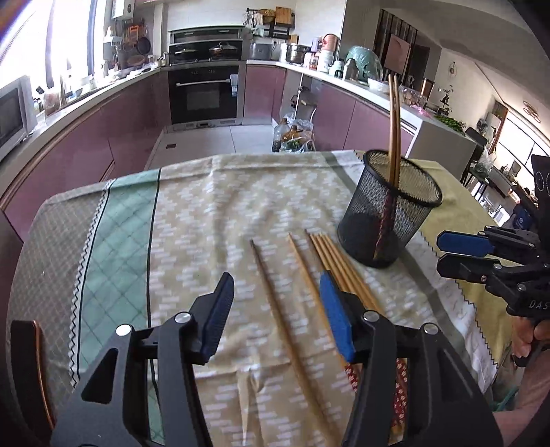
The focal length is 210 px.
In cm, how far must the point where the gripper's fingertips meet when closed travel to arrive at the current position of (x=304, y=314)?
6.4

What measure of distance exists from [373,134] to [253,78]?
1.70 metres

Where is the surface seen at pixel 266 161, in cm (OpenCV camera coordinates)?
(-1.6, -9.5, 32.1)

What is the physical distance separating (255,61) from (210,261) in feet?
7.66

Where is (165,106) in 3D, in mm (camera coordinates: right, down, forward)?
(-1201, -1247, 1802)

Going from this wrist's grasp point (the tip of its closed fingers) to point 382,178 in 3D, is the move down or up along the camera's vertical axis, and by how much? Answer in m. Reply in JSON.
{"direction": "up", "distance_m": 0.070}

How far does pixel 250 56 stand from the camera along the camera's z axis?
6.009 ft

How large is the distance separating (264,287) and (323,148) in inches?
51.70

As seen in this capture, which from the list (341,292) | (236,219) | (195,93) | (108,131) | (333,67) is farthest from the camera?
(195,93)

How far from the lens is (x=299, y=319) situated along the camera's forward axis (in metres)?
0.17

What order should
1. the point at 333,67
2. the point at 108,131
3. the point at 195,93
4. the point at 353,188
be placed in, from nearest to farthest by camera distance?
the point at 353,188, the point at 108,131, the point at 333,67, the point at 195,93

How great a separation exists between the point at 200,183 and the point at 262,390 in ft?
0.82

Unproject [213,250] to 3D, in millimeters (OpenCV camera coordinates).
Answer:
(-63, 28, 204)

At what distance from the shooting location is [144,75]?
1128mm

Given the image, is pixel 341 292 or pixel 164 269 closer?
pixel 341 292

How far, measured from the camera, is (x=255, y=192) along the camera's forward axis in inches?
10.83

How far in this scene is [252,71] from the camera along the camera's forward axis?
1.83 metres

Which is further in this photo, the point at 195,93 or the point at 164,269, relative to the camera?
the point at 195,93

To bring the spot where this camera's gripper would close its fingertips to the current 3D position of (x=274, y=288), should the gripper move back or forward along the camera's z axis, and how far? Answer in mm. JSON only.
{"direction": "forward", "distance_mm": 54}

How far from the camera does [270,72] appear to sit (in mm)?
1879

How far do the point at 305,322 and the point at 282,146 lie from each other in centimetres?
138.6

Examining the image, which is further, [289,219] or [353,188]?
[353,188]

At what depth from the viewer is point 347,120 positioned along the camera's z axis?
1011 millimetres

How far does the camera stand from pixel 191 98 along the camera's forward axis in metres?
1.87

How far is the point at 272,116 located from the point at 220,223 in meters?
2.43

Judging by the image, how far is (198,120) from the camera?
6.860ft

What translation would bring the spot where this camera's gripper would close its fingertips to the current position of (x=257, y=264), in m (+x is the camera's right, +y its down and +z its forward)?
(-0.018, 0.006, 0.069)
